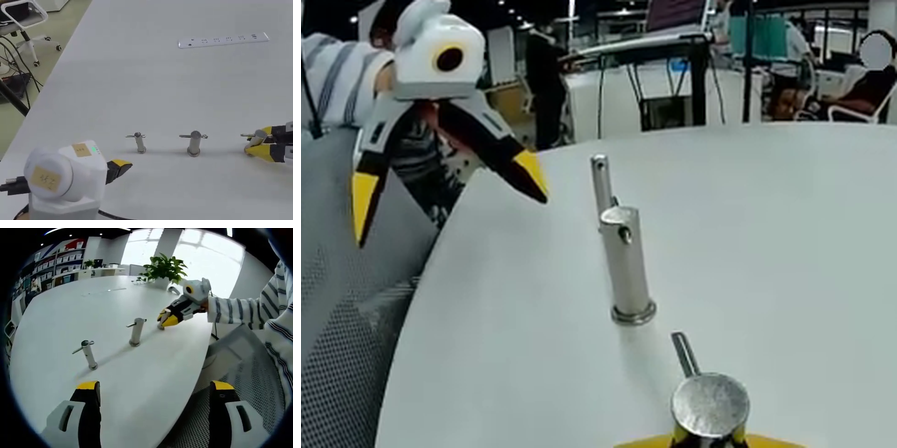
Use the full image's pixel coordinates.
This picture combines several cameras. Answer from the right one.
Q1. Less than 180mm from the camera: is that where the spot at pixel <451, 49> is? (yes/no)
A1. No.

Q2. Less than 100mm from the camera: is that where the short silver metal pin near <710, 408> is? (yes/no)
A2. Yes.

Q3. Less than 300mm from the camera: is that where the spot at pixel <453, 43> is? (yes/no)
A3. Yes.

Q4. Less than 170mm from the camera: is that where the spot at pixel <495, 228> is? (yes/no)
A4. No.

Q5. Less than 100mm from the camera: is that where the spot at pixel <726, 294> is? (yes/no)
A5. No.

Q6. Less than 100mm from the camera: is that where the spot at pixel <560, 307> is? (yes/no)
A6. No.

